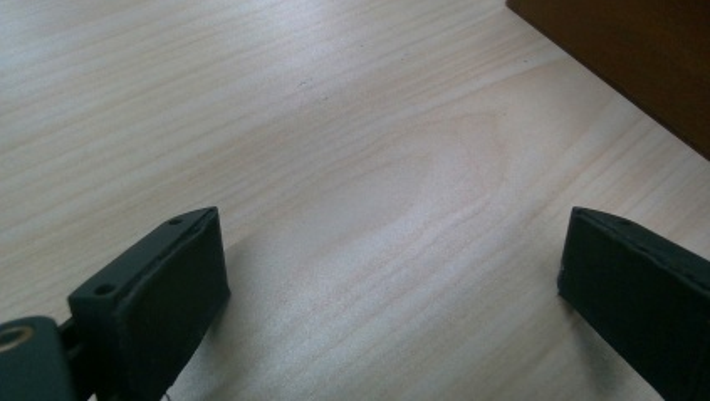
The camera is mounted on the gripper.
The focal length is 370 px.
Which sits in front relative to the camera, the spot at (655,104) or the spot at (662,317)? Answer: The spot at (662,317).
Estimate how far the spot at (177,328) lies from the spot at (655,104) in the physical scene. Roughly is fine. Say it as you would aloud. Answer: Seventeen centimetres.
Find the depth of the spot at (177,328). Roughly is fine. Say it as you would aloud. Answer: Seven centimetres.
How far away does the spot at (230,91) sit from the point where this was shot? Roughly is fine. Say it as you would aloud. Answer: Fourteen centimetres.
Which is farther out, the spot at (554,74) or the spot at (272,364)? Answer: The spot at (554,74).
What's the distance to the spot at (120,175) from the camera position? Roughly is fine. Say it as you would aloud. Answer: Twelve centimetres.
